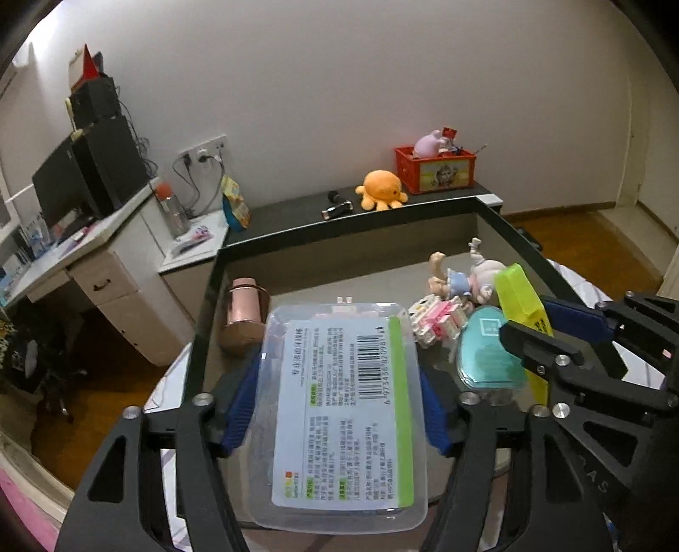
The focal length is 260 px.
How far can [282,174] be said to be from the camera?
109.8 cm

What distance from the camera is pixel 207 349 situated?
17.2 cm

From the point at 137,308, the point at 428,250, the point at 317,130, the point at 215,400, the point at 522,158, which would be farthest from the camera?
the point at 522,158

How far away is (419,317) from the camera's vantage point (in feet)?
0.562

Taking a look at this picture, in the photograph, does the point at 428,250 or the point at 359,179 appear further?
the point at 359,179

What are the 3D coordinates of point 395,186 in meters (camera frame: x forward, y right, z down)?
(0.914, 0.232, -0.346)

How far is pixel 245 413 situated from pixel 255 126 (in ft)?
3.739

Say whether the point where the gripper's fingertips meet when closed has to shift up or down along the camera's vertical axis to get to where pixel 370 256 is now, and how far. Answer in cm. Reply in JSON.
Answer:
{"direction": "up", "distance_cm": 5.8}

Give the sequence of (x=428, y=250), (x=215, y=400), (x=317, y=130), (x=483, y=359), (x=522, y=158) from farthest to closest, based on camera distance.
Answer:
(x=522, y=158) > (x=317, y=130) > (x=428, y=250) > (x=483, y=359) > (x=215, y=400)

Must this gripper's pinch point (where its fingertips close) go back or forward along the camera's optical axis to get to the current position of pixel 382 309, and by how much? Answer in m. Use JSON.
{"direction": "back", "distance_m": 0.029}

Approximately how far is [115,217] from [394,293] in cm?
93.6

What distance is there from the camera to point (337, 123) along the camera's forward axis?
3.231 feet

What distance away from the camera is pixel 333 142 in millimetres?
1039

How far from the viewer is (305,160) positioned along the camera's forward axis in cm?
107.4

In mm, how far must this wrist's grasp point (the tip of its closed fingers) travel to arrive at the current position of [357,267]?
142

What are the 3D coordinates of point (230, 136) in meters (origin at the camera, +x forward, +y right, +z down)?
(0.942, -0.439, -0.612)

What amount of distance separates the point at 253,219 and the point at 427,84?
39.96 inches

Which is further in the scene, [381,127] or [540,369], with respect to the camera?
[381,127]

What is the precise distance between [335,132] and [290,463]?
117.0 cm

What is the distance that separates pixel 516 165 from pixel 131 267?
198.2 centimetres

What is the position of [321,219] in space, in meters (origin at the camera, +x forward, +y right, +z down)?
(0.976, -0.044, -0.229)

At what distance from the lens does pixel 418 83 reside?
88.2 centimetres

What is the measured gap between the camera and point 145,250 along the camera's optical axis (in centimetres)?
81.2

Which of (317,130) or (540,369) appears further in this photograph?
(317,130)

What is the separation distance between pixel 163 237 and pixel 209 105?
1.971 ft

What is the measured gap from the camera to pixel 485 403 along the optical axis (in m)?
0.069

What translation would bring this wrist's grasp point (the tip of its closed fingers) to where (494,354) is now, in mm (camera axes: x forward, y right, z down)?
(7, 102, 12)
